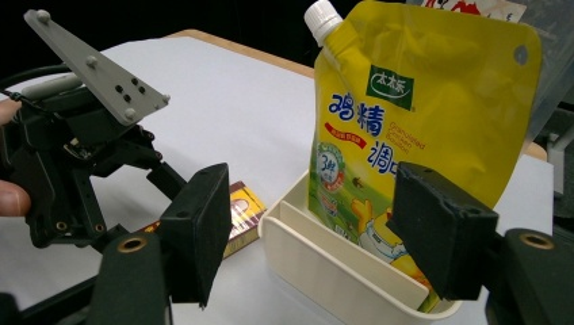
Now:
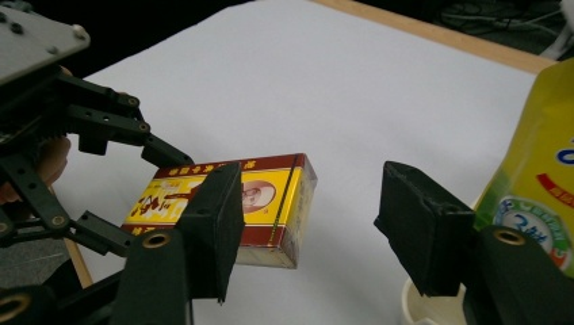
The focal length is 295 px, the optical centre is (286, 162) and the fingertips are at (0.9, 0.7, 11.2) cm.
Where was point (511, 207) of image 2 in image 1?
[319, 151]
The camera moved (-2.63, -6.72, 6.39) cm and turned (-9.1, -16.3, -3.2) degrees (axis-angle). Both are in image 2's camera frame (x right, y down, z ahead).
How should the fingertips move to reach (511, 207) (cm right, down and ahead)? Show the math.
Match in image 1: (319, 151)
Lens distortion: small
Without the rotation = (319, 151) rotated by (9.1, 16.3, 3.2) degrees = (413, 105)
Shift in y = 105 - 207 = -102 px
Pixels from centre = 105 - 162 = -57 px
Depth = (focal length · move down - pixels from centre · move ahead) / shift = (295 · (-6.72) - (-57) · 6.39) / (-102) = (-1982.4 - (-364.23)) / (-102) = -1618.17 / (-102) = 15.9 cm
Right of the camera = (x - centre x) · depth / focal length = (511 - 286) · 15.9 / 295 = 12.1 cm
Down from the camera = (y - centre y) · depth / focal length = (207 - 162) · 15.9 / 295 = 2.4 cm
Offset = (right, down, depth) - fingertips = (12.1, 2.4, 15.9) - (0.9, 0.7, 11.2) = (11.2, 1.7, 4.7) cm
Between the fingers? no
